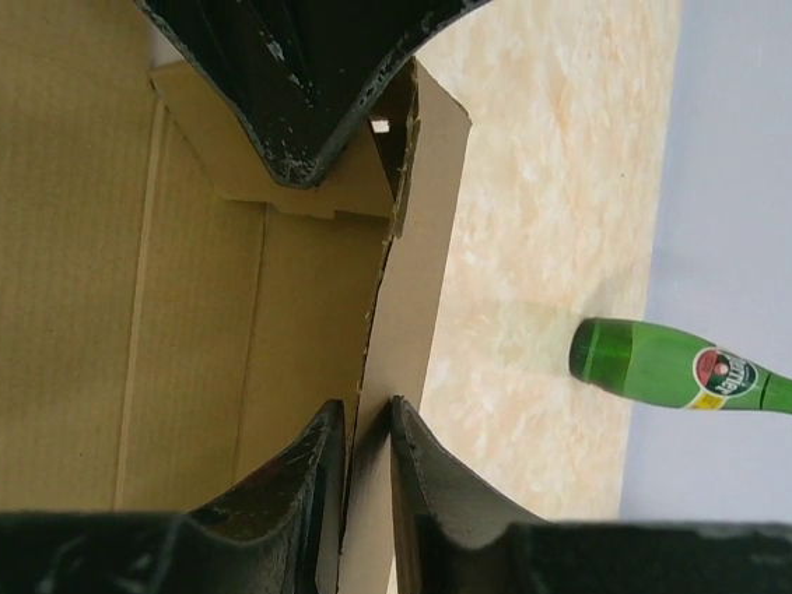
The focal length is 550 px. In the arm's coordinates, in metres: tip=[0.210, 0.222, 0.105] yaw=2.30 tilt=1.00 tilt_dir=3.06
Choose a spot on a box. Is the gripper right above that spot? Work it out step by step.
Box: at (156, 308)
Going straight down, the gripper lands at: (189, 352)
Gap right in the picture ≈ -0.011 m
Gap up in the picture ≈ 0.019 m
Picture right, in the arm's axes = (cos(yaw), sin(yaw)) = (cos(2.30), sin(2.30)) = (-0.666, 0.746)
Picture up, in the arm's axes = (-sin(yaw), cos(yaw)) = (-0.746, -0.666)
Move = gap right · picture right + gap up · picture up = -0.011 · (-0.666, 0.746) + 0.019 · (-0.746, -0.666) = (-0.007, -0.021) m
Target = tip + move = (0.210, 0.222) + (-0.007, -0.021) = (0.203, 0.201) m
Length of the move = √((-0.007)² + (-0.021)²) = 0.022 m
Lined up (within 0.02 m)? 0.022 ≥ 0.02, so no
